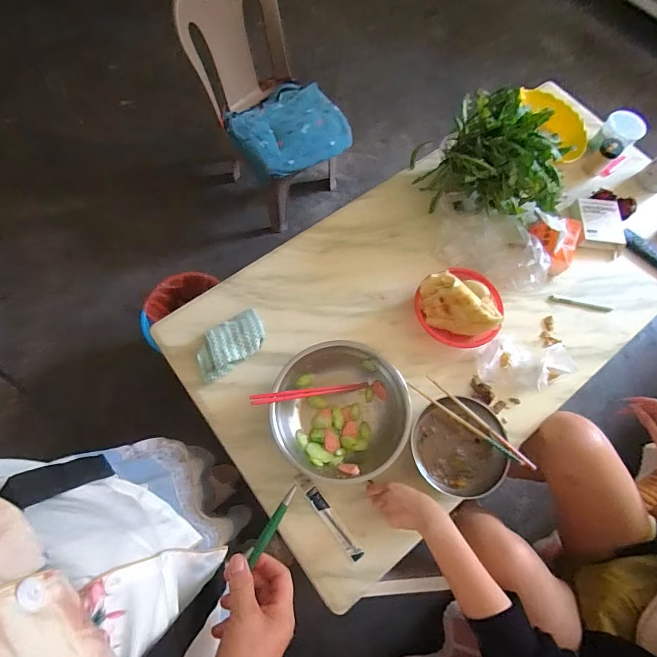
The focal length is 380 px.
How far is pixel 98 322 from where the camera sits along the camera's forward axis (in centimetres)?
134.5

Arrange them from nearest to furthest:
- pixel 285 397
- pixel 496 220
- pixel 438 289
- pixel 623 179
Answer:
pixel 285 397 → pixel 438 289 → pixel 496 220 → pixel 623 179

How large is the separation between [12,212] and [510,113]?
5.421 ft

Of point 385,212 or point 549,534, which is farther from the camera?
point 549,534

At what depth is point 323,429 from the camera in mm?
719

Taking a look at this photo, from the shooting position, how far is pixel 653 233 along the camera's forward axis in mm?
956

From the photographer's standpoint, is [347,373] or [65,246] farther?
[65,246]

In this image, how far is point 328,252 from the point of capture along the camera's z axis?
0.859 metres

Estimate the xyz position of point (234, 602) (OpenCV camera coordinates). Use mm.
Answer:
(-92, 269, 372)

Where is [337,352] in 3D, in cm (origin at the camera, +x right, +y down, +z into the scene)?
(1.7, 4.6, 73.5)

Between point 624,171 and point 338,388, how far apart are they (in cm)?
99.5

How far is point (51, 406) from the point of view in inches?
47.93

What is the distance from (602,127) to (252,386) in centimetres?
109.8

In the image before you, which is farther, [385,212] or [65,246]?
[65,246]

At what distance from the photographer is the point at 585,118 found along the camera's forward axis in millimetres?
1028

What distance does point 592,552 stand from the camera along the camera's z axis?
77.8cm

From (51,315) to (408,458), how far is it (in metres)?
1.317

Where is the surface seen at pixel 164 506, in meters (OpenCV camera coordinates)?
(-0.212, 0.230, 0.491)

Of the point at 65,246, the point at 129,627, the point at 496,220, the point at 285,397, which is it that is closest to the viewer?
the point at 129,627

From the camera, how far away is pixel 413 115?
6.099 ft

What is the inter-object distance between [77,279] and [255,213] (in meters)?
0.691

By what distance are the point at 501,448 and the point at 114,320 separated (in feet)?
4.215

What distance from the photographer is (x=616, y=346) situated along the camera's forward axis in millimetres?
827
